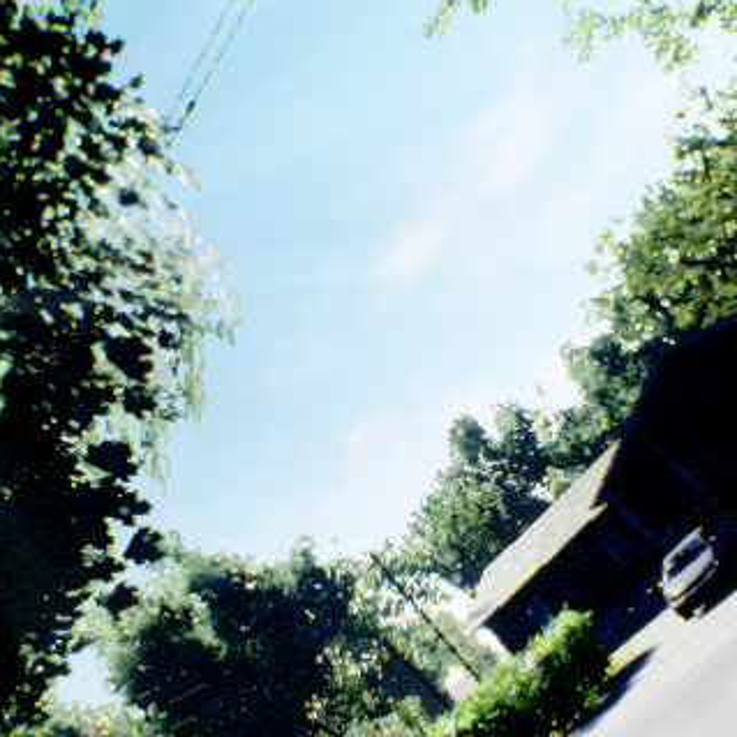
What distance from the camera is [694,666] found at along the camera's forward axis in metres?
13.5

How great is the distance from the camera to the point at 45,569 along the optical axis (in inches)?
471

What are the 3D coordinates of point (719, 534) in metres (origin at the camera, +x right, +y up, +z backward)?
(10.51, -5.05, -21.11)

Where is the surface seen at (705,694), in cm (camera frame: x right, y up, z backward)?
(549, -532, -1112)

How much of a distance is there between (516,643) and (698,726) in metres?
24.7

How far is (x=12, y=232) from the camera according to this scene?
1122 cm

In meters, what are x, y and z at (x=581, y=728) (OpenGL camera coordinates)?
(5.27, -8.97, -16.96)

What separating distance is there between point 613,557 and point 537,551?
3.78 m

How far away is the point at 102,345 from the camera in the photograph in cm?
1801

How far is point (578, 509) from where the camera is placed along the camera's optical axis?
108ft

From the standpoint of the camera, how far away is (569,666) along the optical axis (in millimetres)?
20486

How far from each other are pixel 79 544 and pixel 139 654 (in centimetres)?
6541

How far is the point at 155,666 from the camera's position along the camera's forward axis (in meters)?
69.7

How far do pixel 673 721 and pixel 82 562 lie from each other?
1011 cm

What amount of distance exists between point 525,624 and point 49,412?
2682 cm

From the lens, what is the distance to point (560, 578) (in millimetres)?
32186

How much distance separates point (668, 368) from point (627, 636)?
36.1 feet

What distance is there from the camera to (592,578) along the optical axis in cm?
3143
